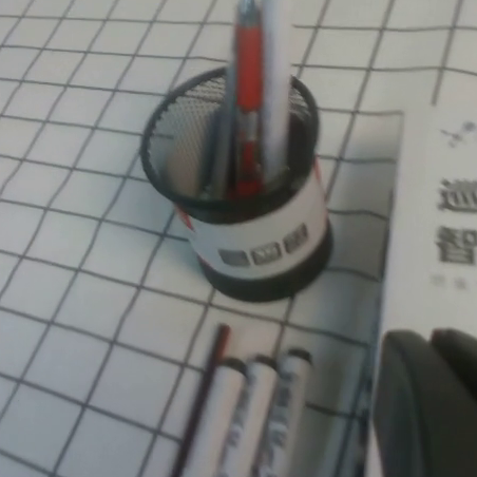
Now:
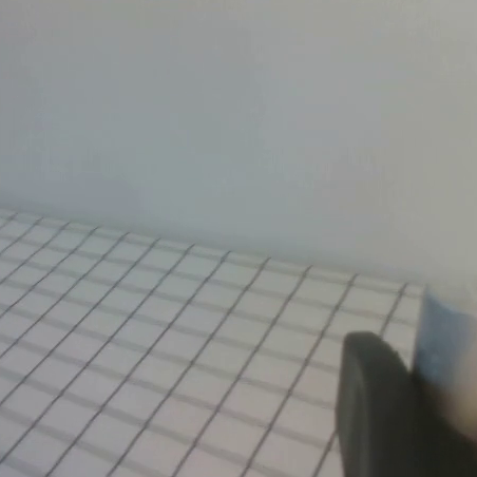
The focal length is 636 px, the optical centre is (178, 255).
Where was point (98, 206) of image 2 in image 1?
out of view
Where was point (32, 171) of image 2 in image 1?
out of view
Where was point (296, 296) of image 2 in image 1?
out of view
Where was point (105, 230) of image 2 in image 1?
out of view
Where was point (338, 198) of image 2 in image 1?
out of view
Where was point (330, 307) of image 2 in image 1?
out of view
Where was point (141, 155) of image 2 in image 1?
out of view
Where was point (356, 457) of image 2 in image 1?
on the gripper
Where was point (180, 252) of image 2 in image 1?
out of view
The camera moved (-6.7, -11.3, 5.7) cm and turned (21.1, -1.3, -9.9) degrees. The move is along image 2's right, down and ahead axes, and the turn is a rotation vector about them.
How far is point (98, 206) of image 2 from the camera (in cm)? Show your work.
Same point in image 1: out of view, so can't triangulate
Estimated depth ~ 82.2 cm
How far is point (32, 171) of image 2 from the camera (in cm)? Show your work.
Same point in image 1: out of view, so can't triangulate
Estimated depth ~ 84.6 cm
